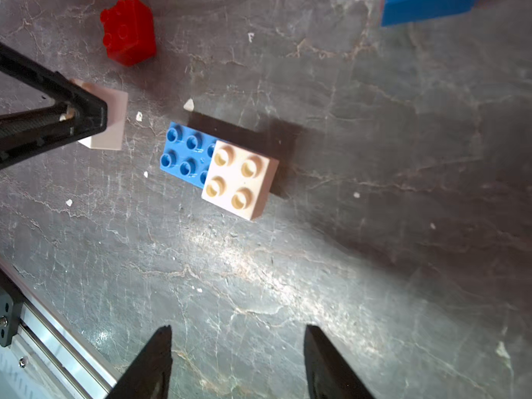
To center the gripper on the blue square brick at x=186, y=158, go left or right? Left.
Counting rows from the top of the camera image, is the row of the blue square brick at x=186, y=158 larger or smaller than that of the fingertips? Smaller.
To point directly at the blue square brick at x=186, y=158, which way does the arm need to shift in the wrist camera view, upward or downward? Up.
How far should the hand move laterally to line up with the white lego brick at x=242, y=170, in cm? Right: 0.3 cm.
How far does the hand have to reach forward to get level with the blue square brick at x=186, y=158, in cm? Approx. 10.0 cm.
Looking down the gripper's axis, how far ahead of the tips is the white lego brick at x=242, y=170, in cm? Approx. 6.0 cm.
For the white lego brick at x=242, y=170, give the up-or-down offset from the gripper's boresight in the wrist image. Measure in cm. Up: 4.1 cm.
